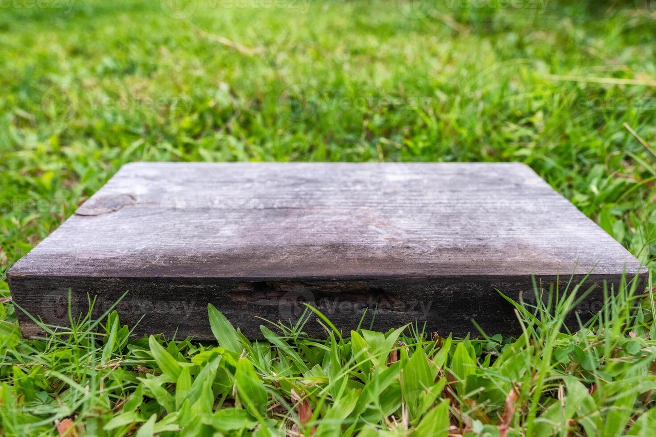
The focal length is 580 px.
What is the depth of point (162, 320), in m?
0.34
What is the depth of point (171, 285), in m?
0.33
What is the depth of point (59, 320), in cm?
34.1
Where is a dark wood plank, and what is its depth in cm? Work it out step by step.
Position in the image: (316, 245)
Edge pixels: (8, 272), (619, 245)
Span in the image = √((619 - 8)² + (272 - 245)²) = 612 px
Physical span ≈ 37.0 cm
Distance from the camera = focal length × physical span / span in the image = 580 × 37.0 / 612 = 35.1 cm
